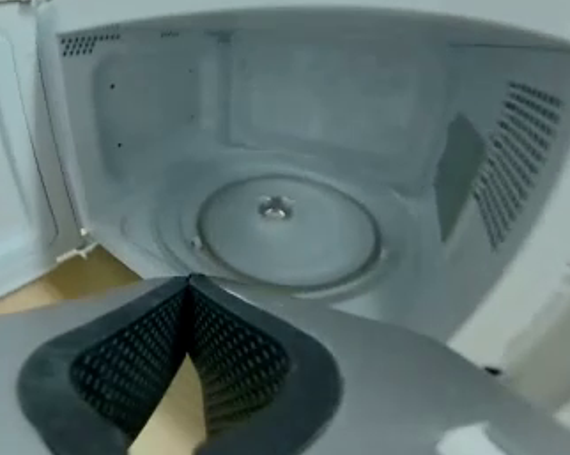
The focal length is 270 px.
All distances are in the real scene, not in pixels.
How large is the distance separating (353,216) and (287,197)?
0.07 metres

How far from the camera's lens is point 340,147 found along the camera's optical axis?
13.99 inches

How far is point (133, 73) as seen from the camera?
0.695ft

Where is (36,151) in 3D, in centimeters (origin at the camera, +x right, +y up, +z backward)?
(-19.2, 5.0, -14.4)

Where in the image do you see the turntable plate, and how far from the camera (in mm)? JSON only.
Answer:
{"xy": [278, 231], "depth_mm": 268}

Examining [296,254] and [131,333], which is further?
[296,254]

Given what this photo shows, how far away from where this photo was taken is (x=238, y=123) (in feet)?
1.28

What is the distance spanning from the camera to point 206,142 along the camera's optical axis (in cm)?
36.4

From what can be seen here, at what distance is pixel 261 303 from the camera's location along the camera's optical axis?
0.10 meters

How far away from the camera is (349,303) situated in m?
0.21

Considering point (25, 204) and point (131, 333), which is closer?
point (131, 333)

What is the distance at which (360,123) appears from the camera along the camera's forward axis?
0.33 m

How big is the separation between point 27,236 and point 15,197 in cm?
4.0

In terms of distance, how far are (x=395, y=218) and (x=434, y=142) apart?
0.10 metres

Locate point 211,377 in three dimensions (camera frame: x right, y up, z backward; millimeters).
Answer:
(-25, -62, -105)

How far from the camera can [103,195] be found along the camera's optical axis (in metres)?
0.22

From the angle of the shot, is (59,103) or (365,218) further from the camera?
(365,218)

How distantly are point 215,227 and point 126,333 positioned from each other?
0.19 meters
